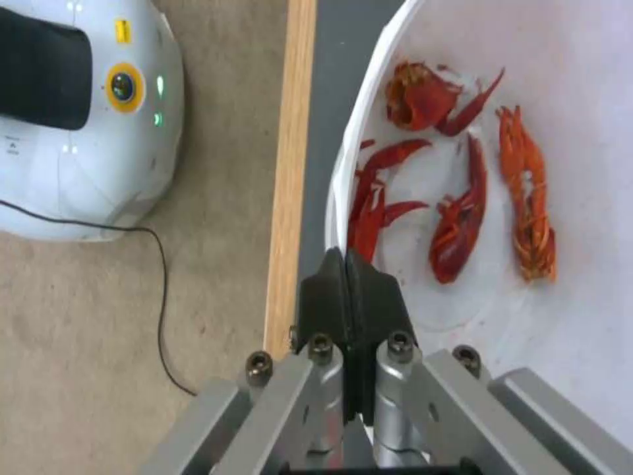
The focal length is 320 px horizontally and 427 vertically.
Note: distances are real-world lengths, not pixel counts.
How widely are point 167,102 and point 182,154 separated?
0.22 m

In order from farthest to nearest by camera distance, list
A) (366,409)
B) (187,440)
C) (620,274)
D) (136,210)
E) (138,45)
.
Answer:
(136,210)
(138,45)
(620,274)
(366,409)
(187,440)

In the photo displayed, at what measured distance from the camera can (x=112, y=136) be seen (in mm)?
763

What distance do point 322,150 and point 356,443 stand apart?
19.2cm

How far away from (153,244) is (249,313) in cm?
35.6

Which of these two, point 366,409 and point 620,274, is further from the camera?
point 620,274

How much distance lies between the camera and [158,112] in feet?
2.68

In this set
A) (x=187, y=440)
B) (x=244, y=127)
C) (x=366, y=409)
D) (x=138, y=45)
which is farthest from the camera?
(x=244, y=127)

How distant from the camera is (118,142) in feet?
2.52

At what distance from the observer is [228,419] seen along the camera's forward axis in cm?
7.7

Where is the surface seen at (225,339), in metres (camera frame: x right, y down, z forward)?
(-0.317, 0.260, 1.094)

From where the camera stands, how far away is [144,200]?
0.89m

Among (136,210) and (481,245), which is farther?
(136,210)

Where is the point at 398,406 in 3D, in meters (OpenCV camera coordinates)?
(0.024, 0.037, 0.094)

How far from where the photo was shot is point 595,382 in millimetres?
203

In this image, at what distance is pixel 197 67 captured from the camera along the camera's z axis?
3.372 feet

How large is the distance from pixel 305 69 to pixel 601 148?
0.683ft

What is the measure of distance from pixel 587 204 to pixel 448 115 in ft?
0.34

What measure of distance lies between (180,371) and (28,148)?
647mm

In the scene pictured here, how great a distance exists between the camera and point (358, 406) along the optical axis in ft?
0.34

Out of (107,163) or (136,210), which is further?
(136,210)

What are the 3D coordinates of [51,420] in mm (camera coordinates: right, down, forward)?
(-906, 465, 1077)

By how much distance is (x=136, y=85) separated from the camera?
2.473 feet
